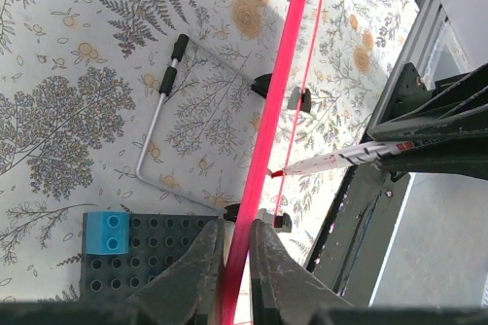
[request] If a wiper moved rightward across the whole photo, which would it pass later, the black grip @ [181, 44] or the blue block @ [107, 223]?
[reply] The black grip
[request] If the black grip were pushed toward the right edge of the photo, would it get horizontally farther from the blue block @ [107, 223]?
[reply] Yes
